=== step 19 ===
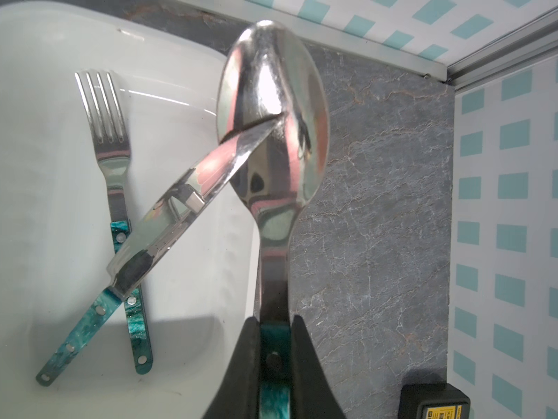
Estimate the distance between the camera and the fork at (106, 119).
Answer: Looks like 17.2 centimeters.
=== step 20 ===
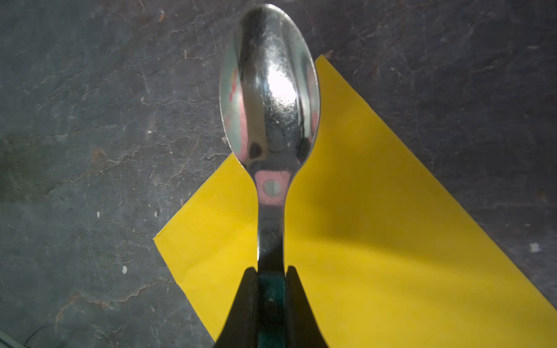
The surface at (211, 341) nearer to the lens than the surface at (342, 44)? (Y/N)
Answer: N
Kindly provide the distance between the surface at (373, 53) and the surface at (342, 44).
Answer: The distance is about 1.9 centimeters.
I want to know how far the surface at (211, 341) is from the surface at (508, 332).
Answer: Approximately 19.5 centimeters.
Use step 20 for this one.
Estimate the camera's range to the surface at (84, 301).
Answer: Estimated at 23.1 centimeters.
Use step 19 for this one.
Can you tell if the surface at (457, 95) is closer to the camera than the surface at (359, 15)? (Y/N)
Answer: N
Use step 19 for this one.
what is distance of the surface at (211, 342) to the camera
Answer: Its depth is about 20.3 centimeters.
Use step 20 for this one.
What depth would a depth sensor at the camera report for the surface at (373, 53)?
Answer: Maybe 12.2 centimeters.
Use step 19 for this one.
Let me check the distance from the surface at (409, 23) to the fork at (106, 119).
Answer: Close to 33.3 centimeters.
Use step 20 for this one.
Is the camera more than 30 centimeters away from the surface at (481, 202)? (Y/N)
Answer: N
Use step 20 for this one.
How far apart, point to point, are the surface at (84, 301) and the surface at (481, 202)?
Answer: Straight line: 36.4 centimeters.
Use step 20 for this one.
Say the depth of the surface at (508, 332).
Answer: About 11.8 centimeters.
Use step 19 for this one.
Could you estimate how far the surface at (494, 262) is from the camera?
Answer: 32.0 centimeters.
